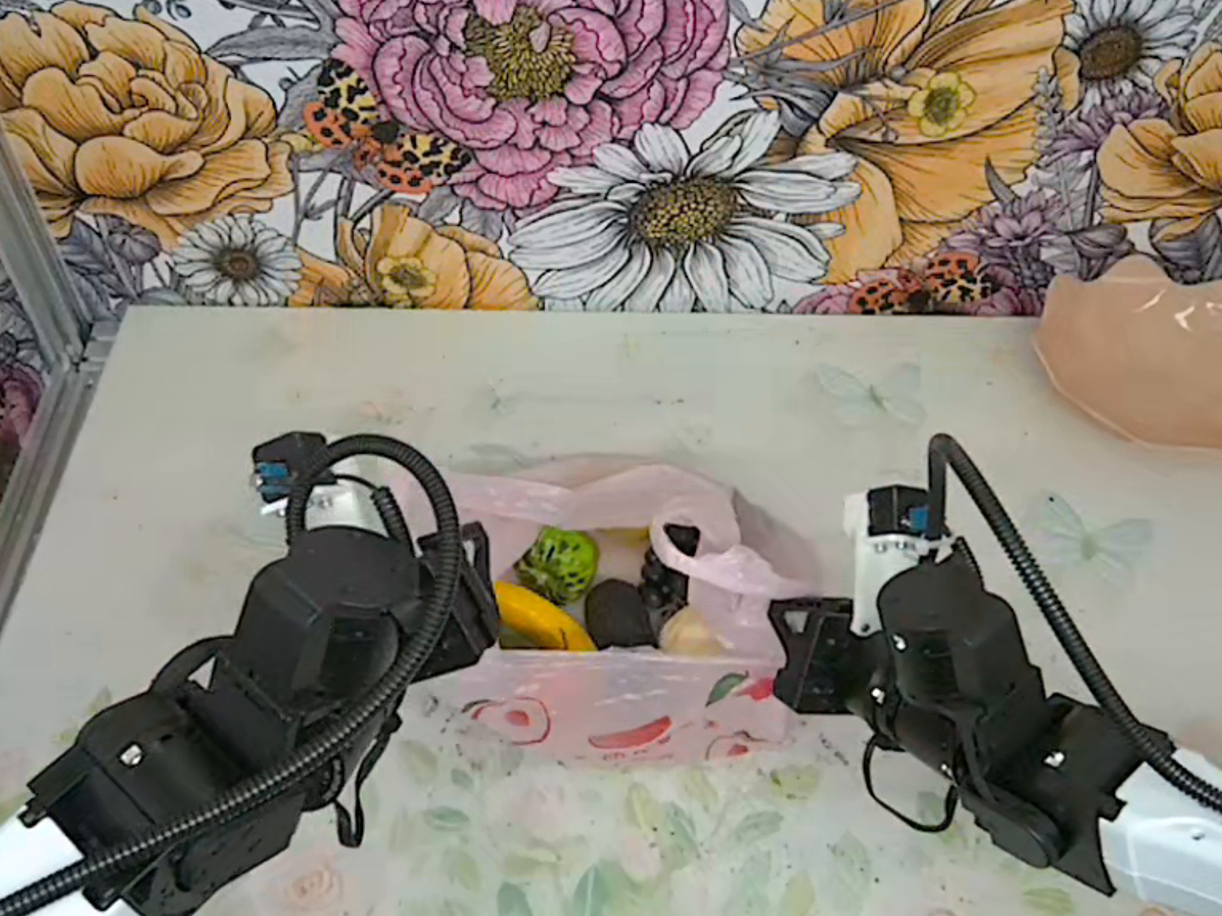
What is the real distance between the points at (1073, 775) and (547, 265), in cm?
76.5
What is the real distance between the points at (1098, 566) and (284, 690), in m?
0.798
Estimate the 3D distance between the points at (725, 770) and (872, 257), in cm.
55.6
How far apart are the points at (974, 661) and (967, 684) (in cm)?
1.9
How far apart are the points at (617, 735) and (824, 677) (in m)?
0.190
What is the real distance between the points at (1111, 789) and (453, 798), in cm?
50.5
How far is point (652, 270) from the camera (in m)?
1.232
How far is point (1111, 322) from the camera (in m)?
1.217
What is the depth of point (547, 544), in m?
0.986
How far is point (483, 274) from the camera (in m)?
1.233
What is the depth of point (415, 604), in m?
0.516
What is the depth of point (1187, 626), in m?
1.009
